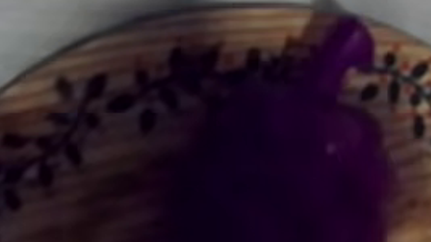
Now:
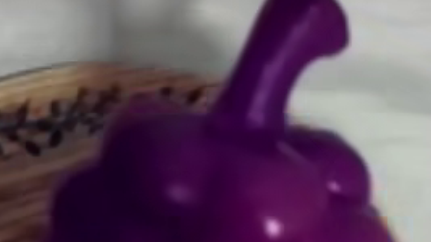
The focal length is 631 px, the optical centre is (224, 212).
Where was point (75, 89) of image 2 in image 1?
[279, 39]
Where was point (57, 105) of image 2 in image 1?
[254, 56]
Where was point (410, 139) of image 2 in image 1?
out of view
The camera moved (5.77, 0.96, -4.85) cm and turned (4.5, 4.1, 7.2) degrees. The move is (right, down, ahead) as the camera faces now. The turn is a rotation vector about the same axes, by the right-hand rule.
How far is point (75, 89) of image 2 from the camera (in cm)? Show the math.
In image 1: (279, 39)
Lens distortion: too large to triangulate
Depth ≈ 24.6 cm
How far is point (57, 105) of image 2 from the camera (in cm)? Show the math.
In image 1: (254, 56)
Lens distortion: too large to triangulate
Depth ≈ 24.6 cm
